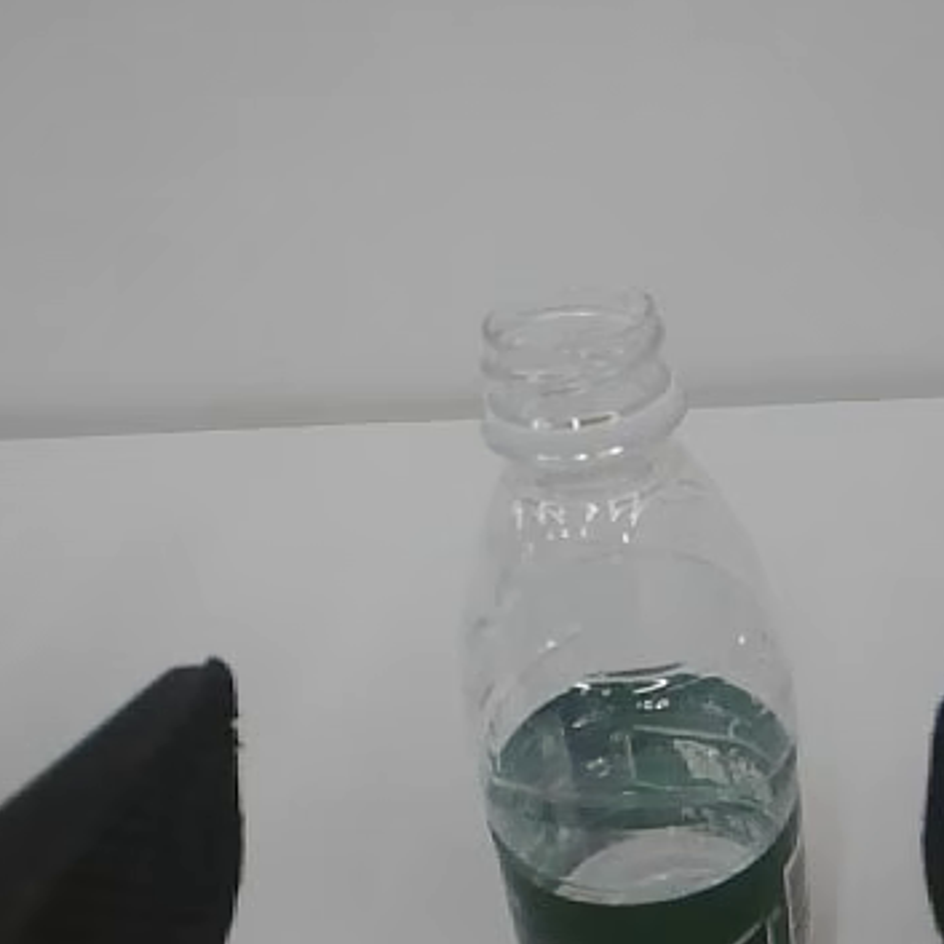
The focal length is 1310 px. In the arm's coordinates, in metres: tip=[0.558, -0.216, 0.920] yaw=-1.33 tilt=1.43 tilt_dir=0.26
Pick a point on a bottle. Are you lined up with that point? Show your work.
Bottle: pixel (635, 774)
Where the gripper would land if lowered straight down: below the picture
Error right in the picture ≈ 0.002 m
Error up in the picture ≈ 0.064 m
Picture right, in the arm's axes = (cos(yaw), sin(yaw)) = (cos(-1.33), sin(-1.33)) = (0.238, -0.971)
Picture up, in the arm's axes = (-sin(yaw), cos(yaw)) = (0.971, 0.238)
Move = error right * picture right + error up * picture up = 0.002 * (0.238, -0.971) + 0.064 * (0.971, 0.238) = (0.063, 0.013) m
New position = tip + move = (0.558, -0.216) + (0.063, 0.013) = (0.621, -0.203) m
Length of the move = sqrt(0.063^2 + 0.013^2) = 0.064 m
Lined up (within 0.02 m)? 0.064 >= 0.02, so no
